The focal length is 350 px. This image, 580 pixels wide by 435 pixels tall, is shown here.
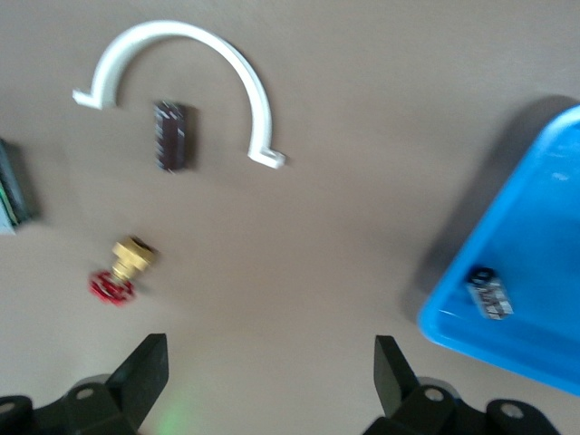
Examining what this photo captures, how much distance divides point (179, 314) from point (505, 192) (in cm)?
38.4

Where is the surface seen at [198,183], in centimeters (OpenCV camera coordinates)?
(-9.8, -3.9, 36.5)

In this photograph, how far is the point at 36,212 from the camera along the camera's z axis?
409mm

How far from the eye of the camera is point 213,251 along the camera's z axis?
1.308 feet

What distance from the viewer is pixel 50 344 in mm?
505

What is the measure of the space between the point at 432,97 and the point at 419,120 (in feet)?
0.070

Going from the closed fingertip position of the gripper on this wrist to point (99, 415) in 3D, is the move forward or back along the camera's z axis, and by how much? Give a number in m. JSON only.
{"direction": "back", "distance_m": 0.074}

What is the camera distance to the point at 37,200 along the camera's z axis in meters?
0.402

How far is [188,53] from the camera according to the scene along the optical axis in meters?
0.313

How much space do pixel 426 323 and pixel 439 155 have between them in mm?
173

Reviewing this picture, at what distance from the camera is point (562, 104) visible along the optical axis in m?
0.291

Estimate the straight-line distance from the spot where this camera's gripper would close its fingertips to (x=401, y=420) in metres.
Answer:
0.087

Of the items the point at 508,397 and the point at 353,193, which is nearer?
the point at 353,193

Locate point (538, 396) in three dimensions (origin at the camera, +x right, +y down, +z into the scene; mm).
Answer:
(301, 214, 426)

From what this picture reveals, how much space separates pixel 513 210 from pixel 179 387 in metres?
0.483

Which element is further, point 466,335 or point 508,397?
point 508,397

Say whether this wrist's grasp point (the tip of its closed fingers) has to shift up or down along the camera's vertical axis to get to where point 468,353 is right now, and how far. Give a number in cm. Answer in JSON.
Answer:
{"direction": "down", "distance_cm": 7.9}

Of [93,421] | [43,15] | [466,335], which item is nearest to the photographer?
[93,421]

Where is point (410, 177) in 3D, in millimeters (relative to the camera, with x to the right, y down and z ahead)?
(112, -42, 333)

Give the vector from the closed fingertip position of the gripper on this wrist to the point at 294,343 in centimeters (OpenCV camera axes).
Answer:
(1.3, 9.0, 27.6)

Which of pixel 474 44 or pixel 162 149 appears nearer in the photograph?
pixel 474 44

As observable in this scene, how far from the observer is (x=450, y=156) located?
1.051 ft

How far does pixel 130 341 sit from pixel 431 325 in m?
0.390

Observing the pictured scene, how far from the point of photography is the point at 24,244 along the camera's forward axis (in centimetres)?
43.1

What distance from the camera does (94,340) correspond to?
48.8cm

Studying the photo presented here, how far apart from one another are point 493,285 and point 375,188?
14.9 centimetres

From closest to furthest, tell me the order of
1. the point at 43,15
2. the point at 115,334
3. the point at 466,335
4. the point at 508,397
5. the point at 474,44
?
1. the point at 474,44
2. the point at 43,15
3. the point at 466,335
4. the point at 508,397
5. the point at 115,334
